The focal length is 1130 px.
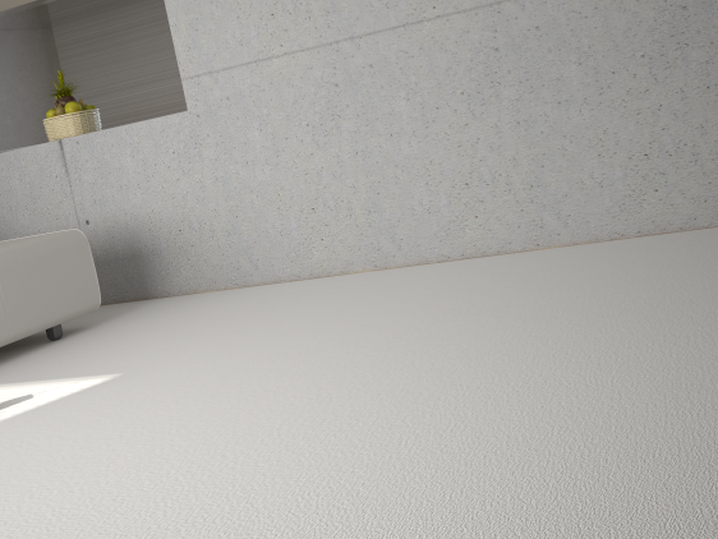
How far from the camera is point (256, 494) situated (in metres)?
2.68

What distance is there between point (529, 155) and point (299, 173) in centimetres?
126

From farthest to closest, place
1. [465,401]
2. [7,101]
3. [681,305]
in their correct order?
[7,101] → [681,305] → [465,401]

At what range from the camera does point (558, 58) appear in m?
5.18

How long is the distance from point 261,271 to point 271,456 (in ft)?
10.6

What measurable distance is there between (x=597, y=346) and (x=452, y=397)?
1.70 ft

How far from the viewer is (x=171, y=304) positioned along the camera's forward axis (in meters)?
6.12

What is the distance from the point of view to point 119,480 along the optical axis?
9.91 feet

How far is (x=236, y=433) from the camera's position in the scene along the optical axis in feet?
10.7

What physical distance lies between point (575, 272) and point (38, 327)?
102 inches

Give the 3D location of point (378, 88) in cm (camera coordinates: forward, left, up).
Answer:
(561, -10, 91)

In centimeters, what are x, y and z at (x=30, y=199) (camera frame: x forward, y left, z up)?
(679, 200, 42)

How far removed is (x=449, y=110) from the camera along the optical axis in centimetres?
547

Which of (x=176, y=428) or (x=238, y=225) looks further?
(x=238, y=225)

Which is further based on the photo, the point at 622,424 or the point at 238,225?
the point at 238,225

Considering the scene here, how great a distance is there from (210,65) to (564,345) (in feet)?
10.5

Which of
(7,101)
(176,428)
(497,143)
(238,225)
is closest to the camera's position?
(176,428)

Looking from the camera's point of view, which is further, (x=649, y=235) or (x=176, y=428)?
(x=649, y=235)

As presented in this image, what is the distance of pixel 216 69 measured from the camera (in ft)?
19.7

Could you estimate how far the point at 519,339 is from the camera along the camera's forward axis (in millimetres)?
3689

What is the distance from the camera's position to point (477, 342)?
3.76 meters

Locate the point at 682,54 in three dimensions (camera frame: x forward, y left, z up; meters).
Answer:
(4.94, -1.42, 0.94)

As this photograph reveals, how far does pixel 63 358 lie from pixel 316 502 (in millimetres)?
2862
